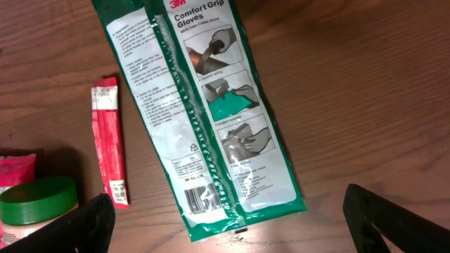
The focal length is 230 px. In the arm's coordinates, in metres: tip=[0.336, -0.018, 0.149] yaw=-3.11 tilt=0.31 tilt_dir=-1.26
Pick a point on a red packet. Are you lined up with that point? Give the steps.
Red packet: pixel (103, 91)
Where the gripper would land: (235, 141)
Gap right in the image: about -0.143 m
Gap up in the image: about 0.051 m
Image right, in the arm's axes = (cos(yaw), sin(yaw)) = (cos(-3.11), sin(-3.11)) = (-1.000, -0.032)
Image up, in the arm's axes = (-sin(yaw), cos(yaw)) = (0.032, -1.000)
Move = gap right * image right + gap up * image up = -0.143 * (-1.000, -0.032) + 0.051 * (0.032, -1.000) = (0.145, -0.046) m
New position = tip + move = (0.336, -0.018) + (0.145, -0.046) = (0.481, -0.064) m
Distance to move = sqrt(0.145^2 + (-0.046)^2) = 0.152 m
Lined up (within 0.02 m)? 0.152 >= 0.02, so no
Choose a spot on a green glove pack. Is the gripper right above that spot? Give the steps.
Green glove pack: pixel (177, 39)
Where the gripper would land: (235, 141)
Gap right in the image: about -0.059 m
Gap up in the image: about 0.101 m
Image right, in the arm's axes = (cos(yaw), sin(yaw)) = (cos(-3.11), sin(-3.11)) = (-1.000, -0.032)
Image up, in the arm's axes = (-sin(yaw), cos(yaw)) = (0.032, -1.000)
Move = gap right * image right + gap up * image up = -0.059 * (-1.000, -0.032) + 0.101 * (0.032, -1.000) = (0.062, -0.099) m
New position = tip + move = (0.336, -0.018) + (0.062, -0.099) = (0.398, -0.117) m
Distance to move = sqrt(0.062^2 + (-0.099)^2) = 0.117 m
Lined up (within 0.02 m)? 0.117 >= 0.02, so no
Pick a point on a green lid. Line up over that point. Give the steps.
Green lid: pixel (35, 201)
Where the gripper would land: (235, 141)
Gap right in the image: about -0.195 m
Gap up in the image: about -0.058 m
Image right, in the arm's axes = (cos(yaw), sin(yaw)) = (cos(-3.11), sin(-3.11)) = (-1.000, -0.032)
Image up, in the arm's axes = (-sin(yaw), cos(yaw)) = (0.032, -1.000)
Move = gap right * image right + gap up * image up = -0.195 * (-1.000, -0.032) + (-0.058) * (0.032, -1.000) = (0.193, 0.064) m
New position = tip + move = (0.336, -0.018) + (0.193, 0.064) = (0.529, 0.046) m
Distance to move = sqrt(0.193^2 + 0.064^2) = 0.203 m
Lined up to begin with (within 0.02 m)? 0.203 >= 0.02, so no
